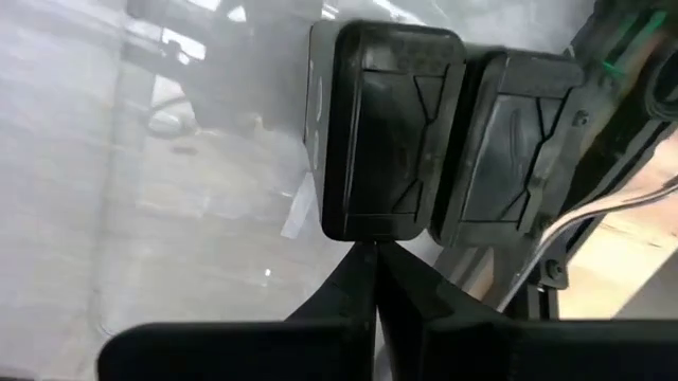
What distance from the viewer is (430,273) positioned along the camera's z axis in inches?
3.02

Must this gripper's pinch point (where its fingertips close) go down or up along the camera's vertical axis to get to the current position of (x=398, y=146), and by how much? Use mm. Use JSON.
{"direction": "up", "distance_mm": 30}

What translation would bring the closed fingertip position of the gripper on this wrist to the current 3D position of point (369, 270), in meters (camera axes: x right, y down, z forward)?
(-0.004, 0.000, -0.030)

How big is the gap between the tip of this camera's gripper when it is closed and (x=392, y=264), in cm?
2.6

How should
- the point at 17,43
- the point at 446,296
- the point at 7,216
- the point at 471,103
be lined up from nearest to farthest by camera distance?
the point at 446,296, the point at 471,103, the point at 17,43, the point at 7,216

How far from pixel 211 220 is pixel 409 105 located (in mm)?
136

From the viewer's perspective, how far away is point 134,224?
0.175 m

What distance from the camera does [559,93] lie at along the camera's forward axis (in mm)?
90

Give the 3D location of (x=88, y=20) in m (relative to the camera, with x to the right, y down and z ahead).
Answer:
(-0.100, -0.067, 0.133)

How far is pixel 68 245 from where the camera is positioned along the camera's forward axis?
17.4 cm

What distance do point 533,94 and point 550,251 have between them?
0.323 ft

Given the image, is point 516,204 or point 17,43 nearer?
point 516,204

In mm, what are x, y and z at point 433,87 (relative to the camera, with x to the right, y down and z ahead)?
(21, -24, 80)

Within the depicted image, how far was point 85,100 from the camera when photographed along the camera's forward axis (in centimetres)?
14.6

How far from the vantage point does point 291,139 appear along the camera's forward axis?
16.7 cm

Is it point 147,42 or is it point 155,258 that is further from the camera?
point 155,258

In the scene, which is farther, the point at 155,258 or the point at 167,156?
the point at 155,258

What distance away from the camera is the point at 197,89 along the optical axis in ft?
0.493

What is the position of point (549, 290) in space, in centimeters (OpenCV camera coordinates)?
(9.5, 4.6, 15.7)

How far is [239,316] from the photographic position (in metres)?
0.213

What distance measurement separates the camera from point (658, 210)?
226 millimetres

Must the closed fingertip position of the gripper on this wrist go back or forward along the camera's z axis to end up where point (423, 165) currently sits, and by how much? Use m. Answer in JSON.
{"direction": "back", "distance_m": 0.021}

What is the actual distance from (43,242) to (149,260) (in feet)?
0.163

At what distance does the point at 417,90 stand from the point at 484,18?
0.353ft

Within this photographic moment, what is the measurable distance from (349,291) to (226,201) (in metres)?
0.125

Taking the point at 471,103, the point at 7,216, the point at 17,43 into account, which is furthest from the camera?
the point at 7,216

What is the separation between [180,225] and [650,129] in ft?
0.826
